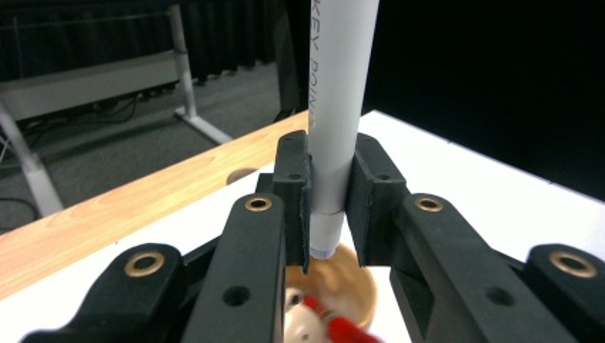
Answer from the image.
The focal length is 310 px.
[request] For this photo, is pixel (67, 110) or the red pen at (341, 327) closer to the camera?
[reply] The red pen at (341, 327).
